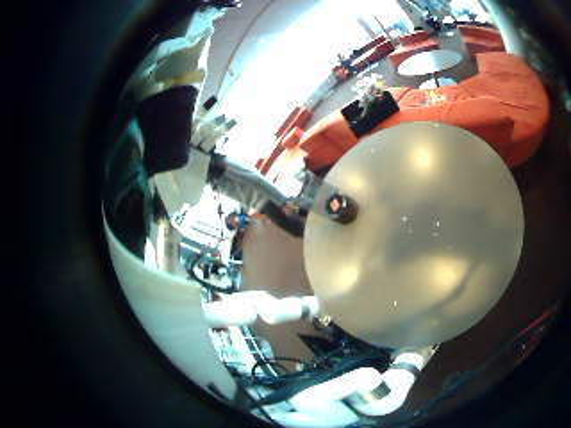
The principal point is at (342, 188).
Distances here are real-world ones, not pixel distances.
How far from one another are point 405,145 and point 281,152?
4247 mm

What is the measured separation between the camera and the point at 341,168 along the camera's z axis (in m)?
0.735

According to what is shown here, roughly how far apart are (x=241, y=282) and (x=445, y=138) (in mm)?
5036

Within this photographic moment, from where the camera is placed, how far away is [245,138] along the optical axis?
377.6 cm

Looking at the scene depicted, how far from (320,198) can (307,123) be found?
4.530 meters

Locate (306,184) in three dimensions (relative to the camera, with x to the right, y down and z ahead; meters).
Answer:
(-0.113, -0.012, 0.398)

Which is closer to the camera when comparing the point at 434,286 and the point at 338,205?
the point at 434,286

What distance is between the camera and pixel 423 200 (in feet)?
1.295

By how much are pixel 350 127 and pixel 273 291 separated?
270.7cm

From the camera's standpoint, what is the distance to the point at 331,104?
12.403 ft

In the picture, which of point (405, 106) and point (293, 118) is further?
point (293, 118)

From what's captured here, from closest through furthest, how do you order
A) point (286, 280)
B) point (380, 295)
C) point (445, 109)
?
1. point (380, 295)
2. point (445, 109)
3. point (286, 280)

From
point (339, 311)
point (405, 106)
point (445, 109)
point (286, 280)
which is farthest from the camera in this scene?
point (286, 280)

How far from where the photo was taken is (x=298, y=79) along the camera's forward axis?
3619 mm

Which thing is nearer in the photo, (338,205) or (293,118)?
(338,205)

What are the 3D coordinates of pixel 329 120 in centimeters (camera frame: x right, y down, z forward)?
(-16.8, -82.2, 150.2)

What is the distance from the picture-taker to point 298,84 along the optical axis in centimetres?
374.9

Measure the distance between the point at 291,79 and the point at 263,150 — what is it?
272.1 centimetres

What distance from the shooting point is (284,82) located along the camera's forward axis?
347.0cm

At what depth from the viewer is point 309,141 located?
5.624ft

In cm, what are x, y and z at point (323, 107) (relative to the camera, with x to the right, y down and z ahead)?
(-64.6, -270.4, 404.3)

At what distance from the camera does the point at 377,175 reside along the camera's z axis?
0.560 m

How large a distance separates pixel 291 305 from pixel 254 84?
5.223m
